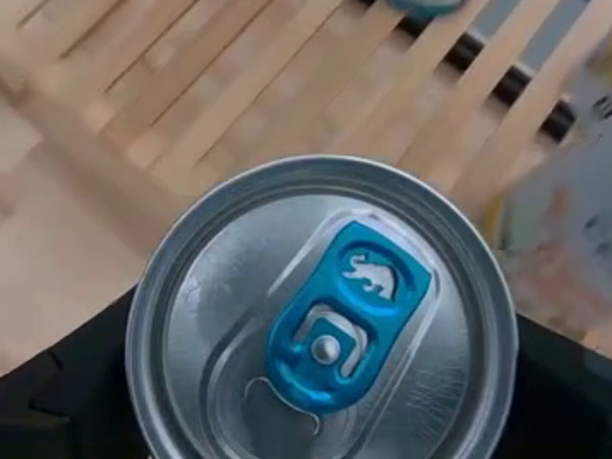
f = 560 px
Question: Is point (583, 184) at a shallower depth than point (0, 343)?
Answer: yes

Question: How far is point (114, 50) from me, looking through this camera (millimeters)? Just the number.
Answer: 245

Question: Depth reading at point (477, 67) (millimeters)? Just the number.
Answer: 266

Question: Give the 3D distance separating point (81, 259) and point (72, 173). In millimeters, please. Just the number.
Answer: 65

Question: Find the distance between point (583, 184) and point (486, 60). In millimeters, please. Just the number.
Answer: 137

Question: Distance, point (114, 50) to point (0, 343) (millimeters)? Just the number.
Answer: 231

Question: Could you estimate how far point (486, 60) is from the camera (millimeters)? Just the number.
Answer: 268

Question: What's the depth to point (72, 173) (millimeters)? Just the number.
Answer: 396

